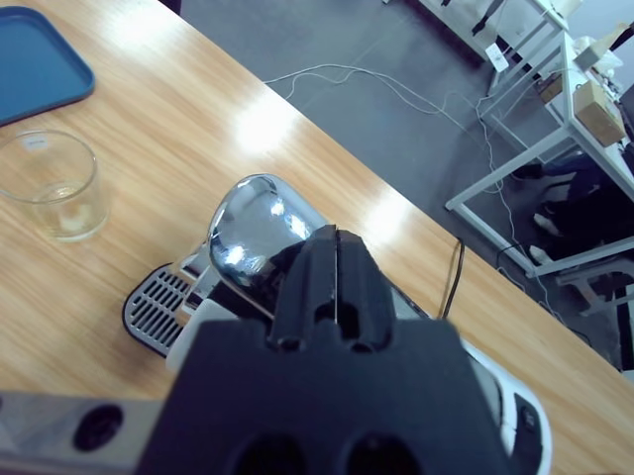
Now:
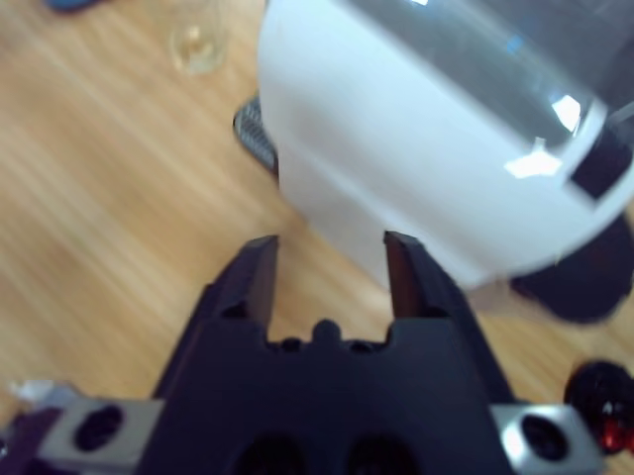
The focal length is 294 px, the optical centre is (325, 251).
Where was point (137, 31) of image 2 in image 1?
out of view
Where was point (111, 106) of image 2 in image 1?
out of view
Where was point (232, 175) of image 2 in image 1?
[120, 371]
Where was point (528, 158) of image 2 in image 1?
out of view
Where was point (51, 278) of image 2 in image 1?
out of view
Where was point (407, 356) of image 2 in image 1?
on the gripper
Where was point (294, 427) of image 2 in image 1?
on the gripper
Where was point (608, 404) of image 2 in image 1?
out of view
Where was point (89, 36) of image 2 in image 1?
out of view
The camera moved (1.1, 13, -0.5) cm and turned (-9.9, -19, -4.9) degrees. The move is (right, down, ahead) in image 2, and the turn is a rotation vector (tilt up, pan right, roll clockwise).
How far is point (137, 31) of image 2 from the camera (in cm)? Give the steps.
In image 1: out of view, so can't triangulate
Estimated depth ≈ 35.0 cm
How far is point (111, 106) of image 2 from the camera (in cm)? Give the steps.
In image 1: out of view, so can't triangulate
Estimated depth ≈ 32.5 cm
